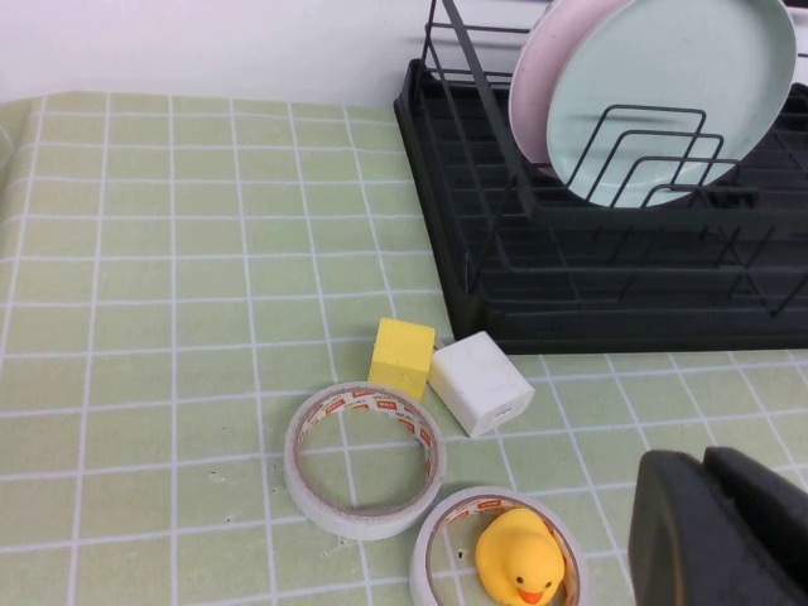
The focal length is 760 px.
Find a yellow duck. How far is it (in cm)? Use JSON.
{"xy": [520, 561], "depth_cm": 39.1}
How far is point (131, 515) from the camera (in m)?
0.412
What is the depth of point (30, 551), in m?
0.391
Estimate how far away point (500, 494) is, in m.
0.437
